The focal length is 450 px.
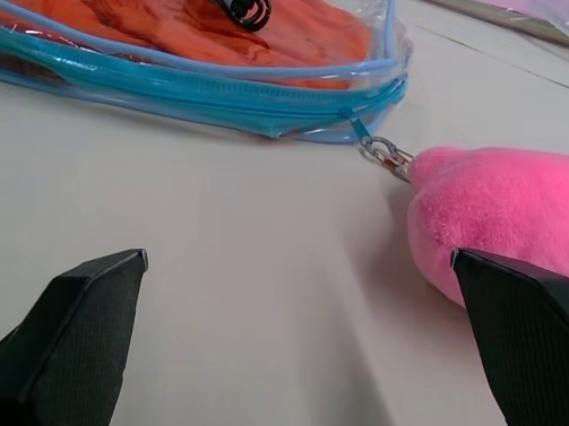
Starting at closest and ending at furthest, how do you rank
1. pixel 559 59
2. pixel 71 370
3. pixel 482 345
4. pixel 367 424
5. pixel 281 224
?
pixel 71 370 < pixel 482 345 < pixel 367 424 < pixel 281 224 < pixel 559 59

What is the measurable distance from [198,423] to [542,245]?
0.366 feet

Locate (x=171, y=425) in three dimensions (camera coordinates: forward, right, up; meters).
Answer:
(0.116, -0.030, -0.057)

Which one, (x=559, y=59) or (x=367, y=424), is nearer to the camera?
(x=367, y=424)

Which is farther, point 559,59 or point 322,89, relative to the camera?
point 559,59

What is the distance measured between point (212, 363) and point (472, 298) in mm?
77

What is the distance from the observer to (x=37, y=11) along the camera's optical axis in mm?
223

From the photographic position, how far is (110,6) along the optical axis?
0.813 ft

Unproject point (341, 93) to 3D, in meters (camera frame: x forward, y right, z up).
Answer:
(0.225, 0.028, 0.060)

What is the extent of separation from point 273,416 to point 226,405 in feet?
0.044

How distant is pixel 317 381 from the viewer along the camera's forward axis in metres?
0.133

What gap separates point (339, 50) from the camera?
0.288 m

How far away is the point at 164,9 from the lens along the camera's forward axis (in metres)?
0.260

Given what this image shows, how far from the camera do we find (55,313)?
0.211 ft

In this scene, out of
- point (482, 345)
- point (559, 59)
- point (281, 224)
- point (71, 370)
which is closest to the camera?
point (71, 370)

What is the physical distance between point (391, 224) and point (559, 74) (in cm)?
27.9

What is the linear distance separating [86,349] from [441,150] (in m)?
0.166

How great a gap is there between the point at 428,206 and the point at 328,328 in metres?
0.053

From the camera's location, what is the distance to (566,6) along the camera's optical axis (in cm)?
42.5

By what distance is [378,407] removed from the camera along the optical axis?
12.8 centimetres

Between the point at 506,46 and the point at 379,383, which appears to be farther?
the point at 506,46

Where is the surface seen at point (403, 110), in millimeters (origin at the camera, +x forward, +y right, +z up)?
(273, 71, 62)

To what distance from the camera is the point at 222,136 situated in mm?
228
